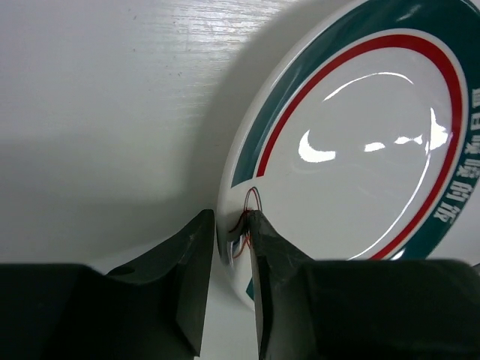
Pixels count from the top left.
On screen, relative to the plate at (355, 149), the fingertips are lower.
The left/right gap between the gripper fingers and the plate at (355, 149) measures 7 centimetres right.
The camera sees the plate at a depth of 17 centimetres.
